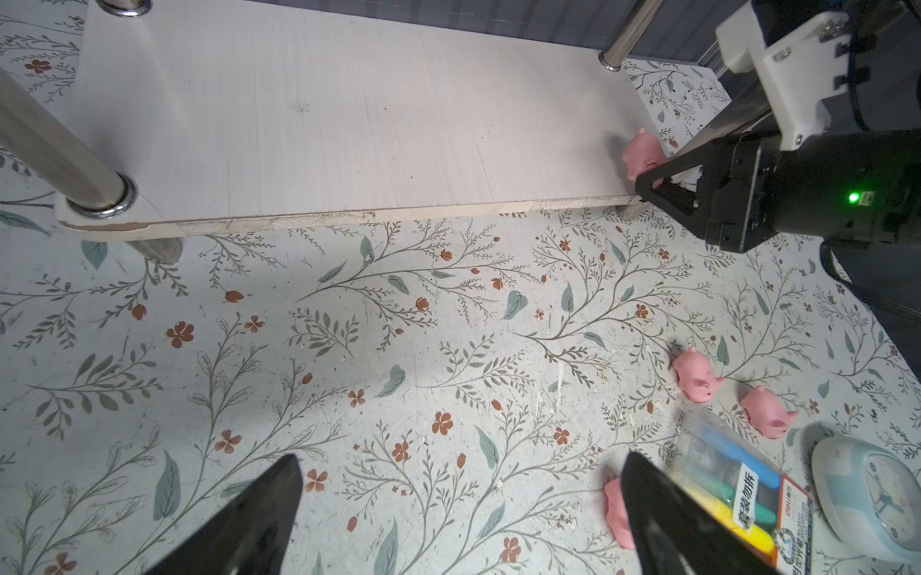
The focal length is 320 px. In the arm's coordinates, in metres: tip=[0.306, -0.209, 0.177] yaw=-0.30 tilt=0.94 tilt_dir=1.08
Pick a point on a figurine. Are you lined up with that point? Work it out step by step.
Figurine: at (615, 520)
Where the gripper would land, going straight down: (401, 462)
Error right in the image ≈ 0.165 m
Error up in the image ≈ -0.041 m
Image right, in the arm's axes = (cos(yaw), sin(yaw)) = (cos(-0.30), sin(-0.30)) = (0.955, -0.296)
Image up, in the arm's axes = (-sin(yaw), cos(yaw)) = (0.296, 0.955)
Move = error right × image right + error up × image up = 0.165 × (0.955, -0.296) + (-0.041) × (0.296, 0.955) = (0.145, -0.088) m
Goal = tip + move = (0.306, -0.209) + (0.145, -0.088) = (0.451, -0.297) m
Length of the move = √(0.145² + (-0.088)²) = 0.170 m
Lined up (within 0.02 m)? 0.170 ≥ 0.02, so no
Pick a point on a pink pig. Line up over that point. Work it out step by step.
Pink pig: at (772, 420)
Where the gripper would land, going straight down: (401, 462)
Error right in the image ≈ 0.360 m
Error up in the image ≈ 0.029 m
Image right, in the arm's axes = (cos(yaw), sin(yaw)) = (cos(-0.30), sin(-0.30)) = (0.955, -0.296)
Image up, in the arm's axes = (-sin(yaw), cos(yaw)) = (0.296, 0.955)
Move = error right × image right + error up × image up = 0.360 × (0.955, -0.296) + 0.029 × (0.296, 0.955) = (0.352, -0.079) m
Goal = tip + move = (0.306, -0.209) + (0.352, -0.079) = (0.658, -0.288) m
Length of the move = √(0.352² + (-0.079)²) = 0.361 m
Already lined up (within 0.02 m)? 0.361 ≥ 0.02, so no
